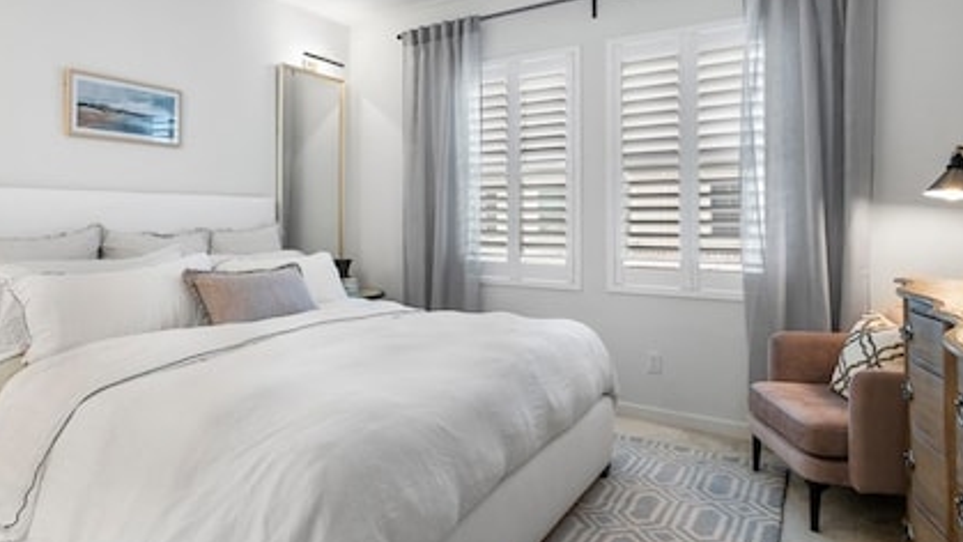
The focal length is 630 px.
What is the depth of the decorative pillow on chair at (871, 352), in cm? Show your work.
Opposite edges: (885, 315), (846, 399)
True size ≈ 37.8 cm
Apparent size = √((885 − 846)² + (399 − 315)²) = 93 px
Depth = focal length × true size / apparent size = 630 × 37.8 / 93 = 256.1 cm
